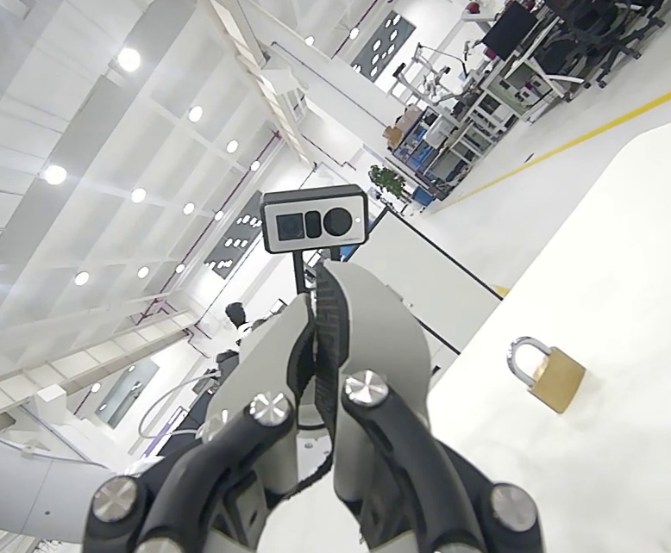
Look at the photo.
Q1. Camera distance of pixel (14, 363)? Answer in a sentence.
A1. It's about 463 centimeters away.

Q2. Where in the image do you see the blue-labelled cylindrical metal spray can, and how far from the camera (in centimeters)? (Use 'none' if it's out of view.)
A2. none

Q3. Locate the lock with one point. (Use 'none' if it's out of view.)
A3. (551, 374)

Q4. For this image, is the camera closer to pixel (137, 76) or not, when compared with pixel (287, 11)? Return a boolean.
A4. True

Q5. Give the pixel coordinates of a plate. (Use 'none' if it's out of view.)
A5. none

